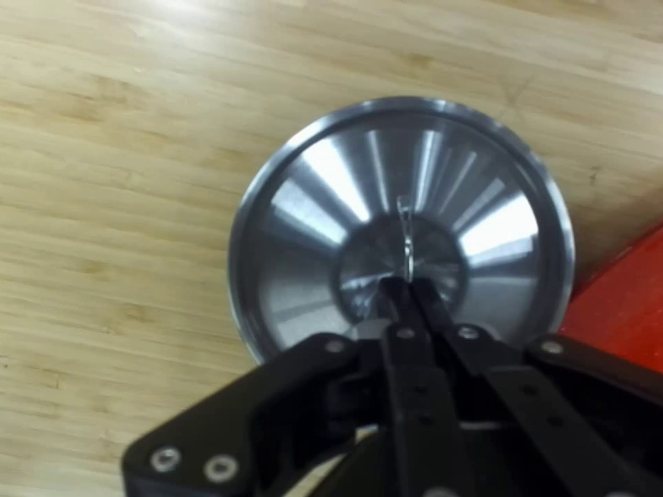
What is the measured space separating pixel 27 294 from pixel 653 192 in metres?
0.25

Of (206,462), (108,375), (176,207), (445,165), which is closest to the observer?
(206,462)

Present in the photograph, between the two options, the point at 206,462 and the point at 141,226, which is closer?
the point at 206,462

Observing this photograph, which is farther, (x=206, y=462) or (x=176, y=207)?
(x=176, y=207)

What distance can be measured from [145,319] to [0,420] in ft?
0.29

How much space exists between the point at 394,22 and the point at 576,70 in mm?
68

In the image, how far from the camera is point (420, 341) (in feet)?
0.41

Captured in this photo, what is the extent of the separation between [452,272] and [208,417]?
0.11 metres

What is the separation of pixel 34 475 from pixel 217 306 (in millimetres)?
126

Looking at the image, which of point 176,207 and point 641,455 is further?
point 176,207

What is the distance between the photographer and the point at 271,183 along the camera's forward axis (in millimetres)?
178

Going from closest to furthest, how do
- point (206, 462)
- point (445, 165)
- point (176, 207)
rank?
point (206, 462), point (445, 165), point (176, 207)

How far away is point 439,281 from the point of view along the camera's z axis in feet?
0.60

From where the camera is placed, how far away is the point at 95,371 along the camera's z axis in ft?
0.72

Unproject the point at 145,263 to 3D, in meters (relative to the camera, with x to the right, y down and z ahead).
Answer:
(-0.076, 0.006, 0.204)

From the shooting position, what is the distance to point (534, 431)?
0.09m

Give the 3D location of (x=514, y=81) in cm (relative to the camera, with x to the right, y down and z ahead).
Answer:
(6.6, -6.1, 18.5)

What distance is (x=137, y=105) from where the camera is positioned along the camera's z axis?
186mm

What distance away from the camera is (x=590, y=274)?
0.681 ft

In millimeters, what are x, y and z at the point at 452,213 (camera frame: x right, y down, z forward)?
(42, -12, 179)

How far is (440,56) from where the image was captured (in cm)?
18.2

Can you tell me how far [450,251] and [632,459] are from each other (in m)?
0.09

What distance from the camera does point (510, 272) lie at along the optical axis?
18.4 cm
